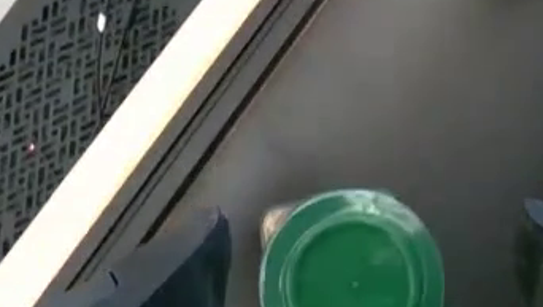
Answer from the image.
Straight-line distance, the surface at x=324, y=220 to the surface at x=294, y=67 (centimetres)? Round it.
13 centimetres
Is the surface at x=229, y=94 further away from the camera than the surface at x=396, y=250? Return a boolean.
true
From where this photo was taken, how far away is the surface at x=324, y=220 (centimetres)? Round it.
12 centimetres
what depth is the surface at x=294, y=67 at
Use centimetres. Round it.
24 centimetres
Find the distance between the surface at x=481, y=67 and the surface at x=396, y=250. Use centimetres. Round it.
15 centimetres
Camera-to-surface at x=488, y=27 range (centimetres)? Round it.
24 centimetres
